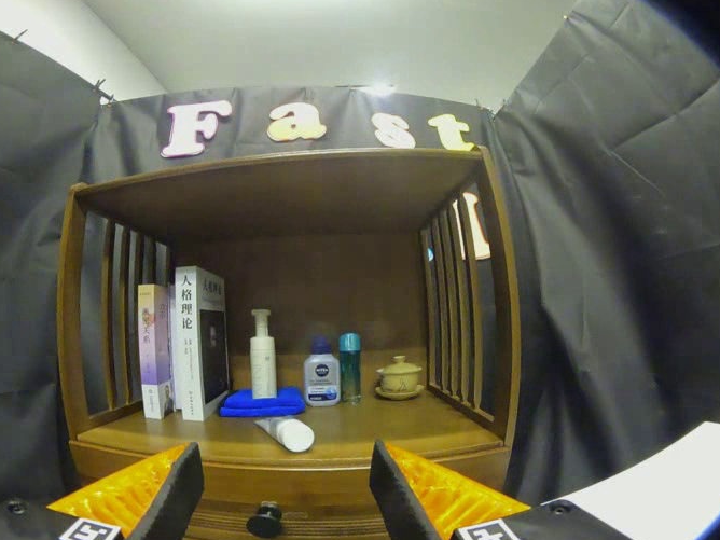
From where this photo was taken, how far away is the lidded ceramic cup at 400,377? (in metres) 0.574 m
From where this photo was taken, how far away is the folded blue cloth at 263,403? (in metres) 0.490 m
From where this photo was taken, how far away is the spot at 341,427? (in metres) 0.435 m
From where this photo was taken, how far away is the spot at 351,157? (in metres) 0.415 m
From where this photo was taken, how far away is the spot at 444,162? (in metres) 0.434 m
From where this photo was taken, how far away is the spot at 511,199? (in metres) 1.395 m
